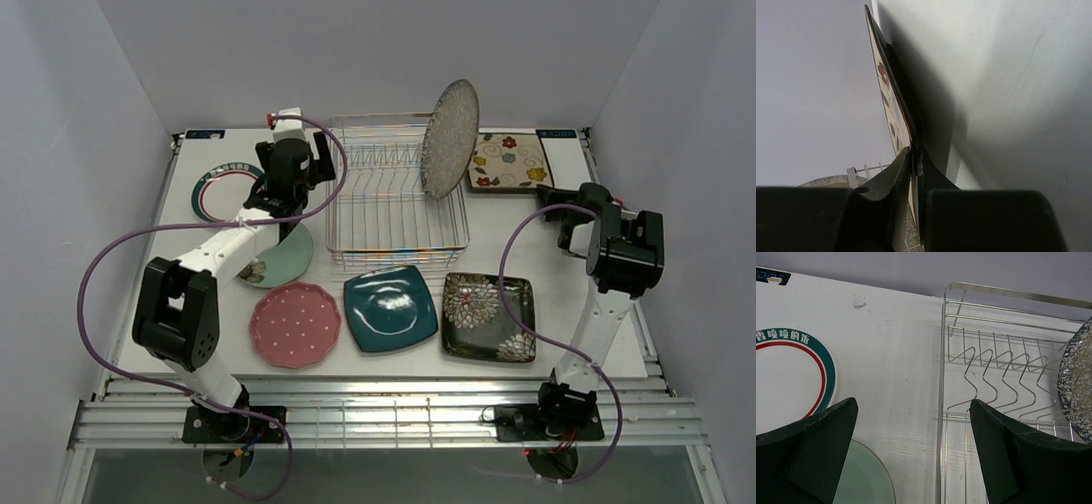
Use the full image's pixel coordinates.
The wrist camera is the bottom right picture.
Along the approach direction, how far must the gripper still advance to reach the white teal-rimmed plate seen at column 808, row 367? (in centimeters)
15cm
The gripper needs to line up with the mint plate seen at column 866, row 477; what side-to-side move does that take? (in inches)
left 3in
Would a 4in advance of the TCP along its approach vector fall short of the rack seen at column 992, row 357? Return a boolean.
true
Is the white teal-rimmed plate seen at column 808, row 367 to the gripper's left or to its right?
left
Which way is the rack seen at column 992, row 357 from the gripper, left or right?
right
